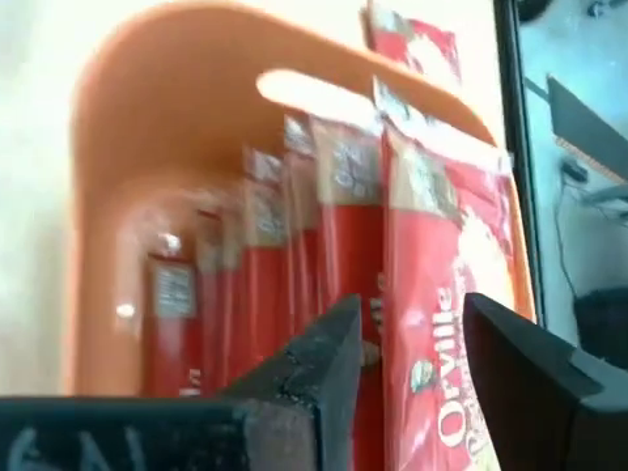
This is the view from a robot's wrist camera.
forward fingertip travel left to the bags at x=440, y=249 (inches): 1.3
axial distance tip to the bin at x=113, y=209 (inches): 3.5
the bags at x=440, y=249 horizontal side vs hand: right
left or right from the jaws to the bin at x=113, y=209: left
